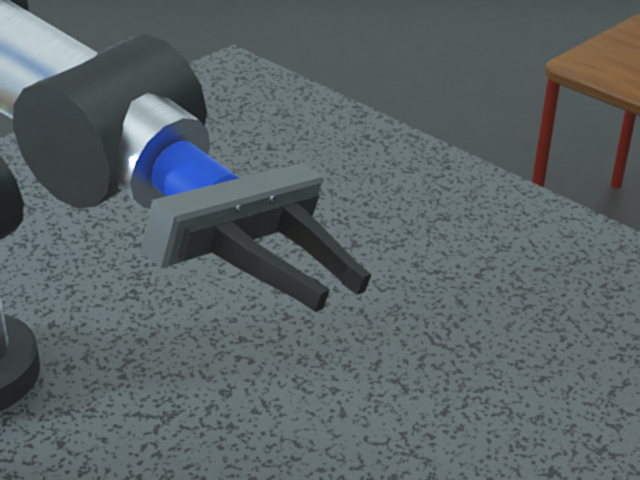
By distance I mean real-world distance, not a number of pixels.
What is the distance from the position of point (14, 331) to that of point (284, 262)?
1.587ft

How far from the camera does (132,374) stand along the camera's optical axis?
1.13 m

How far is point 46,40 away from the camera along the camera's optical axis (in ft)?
2.76

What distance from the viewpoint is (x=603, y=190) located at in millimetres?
2829

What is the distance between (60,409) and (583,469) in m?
0.50

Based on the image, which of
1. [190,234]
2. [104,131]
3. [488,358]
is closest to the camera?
[190,234]

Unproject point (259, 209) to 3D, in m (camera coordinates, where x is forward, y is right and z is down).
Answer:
(0.787, -0.042, -0.021)

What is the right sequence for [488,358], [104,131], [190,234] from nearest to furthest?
[190,234], [104,131], [488,358]

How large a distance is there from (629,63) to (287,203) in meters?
1.74

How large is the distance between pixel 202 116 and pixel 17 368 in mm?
362

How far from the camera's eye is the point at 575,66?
7.739ft

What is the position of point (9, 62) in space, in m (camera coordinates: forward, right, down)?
(0.833, -0.229, -0.131)

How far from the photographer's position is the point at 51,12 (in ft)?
11.96

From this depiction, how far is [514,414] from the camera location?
3.599ft

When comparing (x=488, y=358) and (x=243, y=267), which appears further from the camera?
(x=488, y=358)

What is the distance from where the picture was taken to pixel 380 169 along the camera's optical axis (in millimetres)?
1467

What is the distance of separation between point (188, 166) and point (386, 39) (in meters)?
2.81

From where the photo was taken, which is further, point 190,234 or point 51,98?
point 51,98

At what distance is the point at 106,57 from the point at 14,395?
39.7 cm

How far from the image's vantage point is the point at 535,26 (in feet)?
11.93

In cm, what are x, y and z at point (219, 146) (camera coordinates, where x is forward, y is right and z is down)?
(150.7, -13.4, -12.5)

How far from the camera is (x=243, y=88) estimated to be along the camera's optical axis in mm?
1645

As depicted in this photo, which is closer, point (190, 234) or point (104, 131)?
point (190, 234)
